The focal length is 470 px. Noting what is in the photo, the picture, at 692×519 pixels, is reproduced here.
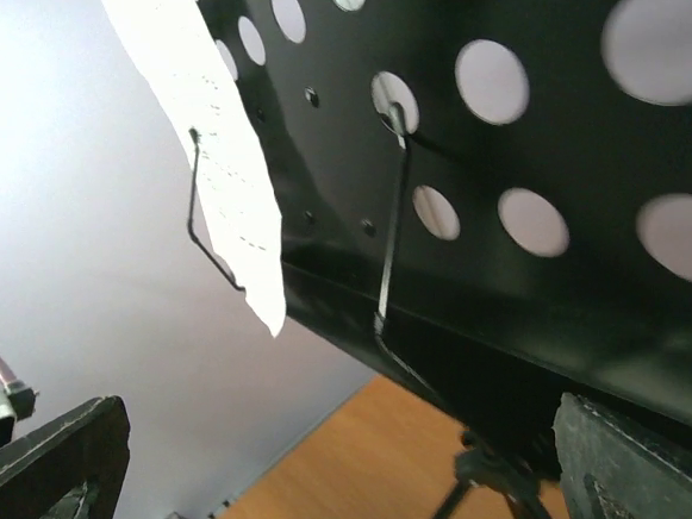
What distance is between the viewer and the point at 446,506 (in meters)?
0.39

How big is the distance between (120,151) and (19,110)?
0.12 meters

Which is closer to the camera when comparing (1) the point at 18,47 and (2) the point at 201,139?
(2) the point at 201,139

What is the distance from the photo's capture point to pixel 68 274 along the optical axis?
2.077 feet

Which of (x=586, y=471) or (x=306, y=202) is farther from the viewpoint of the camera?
(x=306, y=202)

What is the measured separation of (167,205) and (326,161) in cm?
53.9

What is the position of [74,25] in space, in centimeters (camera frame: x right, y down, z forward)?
(-33.8, -29.2, 56.9)

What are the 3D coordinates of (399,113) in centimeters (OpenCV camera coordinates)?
(1.9, -5.1, 16.3)

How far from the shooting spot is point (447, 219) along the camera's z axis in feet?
0.56

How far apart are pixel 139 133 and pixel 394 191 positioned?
57.7cm

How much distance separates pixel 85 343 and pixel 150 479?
0.27m

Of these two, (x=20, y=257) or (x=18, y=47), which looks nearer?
(x=18, y=47)

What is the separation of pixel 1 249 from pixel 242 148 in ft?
1.56

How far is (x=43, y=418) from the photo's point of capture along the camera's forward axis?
64.8 centimetres

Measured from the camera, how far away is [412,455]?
71.1 centimetres

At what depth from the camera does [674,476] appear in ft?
0.21

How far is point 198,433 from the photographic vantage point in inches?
31.39

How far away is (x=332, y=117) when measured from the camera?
0.653ft

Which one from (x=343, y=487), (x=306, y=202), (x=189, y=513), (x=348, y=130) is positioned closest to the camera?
(x=348, y=130)

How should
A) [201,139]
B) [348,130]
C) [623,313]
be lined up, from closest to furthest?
[623,313] → [348,130] → [201,139]

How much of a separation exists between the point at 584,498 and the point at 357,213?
0.16 metres

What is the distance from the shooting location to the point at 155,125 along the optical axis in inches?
26.05

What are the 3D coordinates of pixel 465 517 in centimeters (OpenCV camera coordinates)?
(15.1, 32.7, 59.4)
